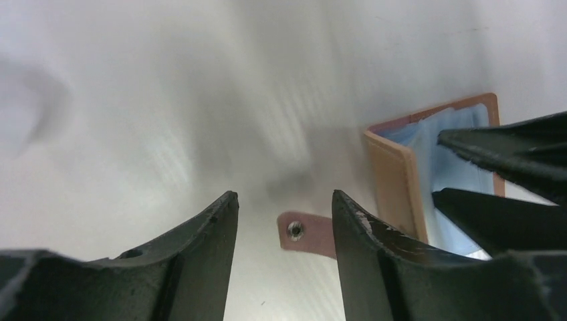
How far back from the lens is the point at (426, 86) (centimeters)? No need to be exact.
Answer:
17 centimeters
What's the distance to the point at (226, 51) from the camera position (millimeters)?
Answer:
147 millimeters
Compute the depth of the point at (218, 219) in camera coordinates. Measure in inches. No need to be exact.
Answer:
4 inches
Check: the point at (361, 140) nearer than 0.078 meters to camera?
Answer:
no
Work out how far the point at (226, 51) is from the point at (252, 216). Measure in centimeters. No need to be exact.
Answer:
9 centimeters
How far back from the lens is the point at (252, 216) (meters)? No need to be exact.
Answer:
0.17 meters
